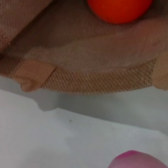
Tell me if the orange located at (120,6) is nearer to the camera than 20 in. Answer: Yes.
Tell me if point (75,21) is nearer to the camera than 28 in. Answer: Yes.
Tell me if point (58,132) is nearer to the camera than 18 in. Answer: Yes.
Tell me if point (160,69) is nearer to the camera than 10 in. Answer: Yes.
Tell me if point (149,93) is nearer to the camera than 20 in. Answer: Yes.
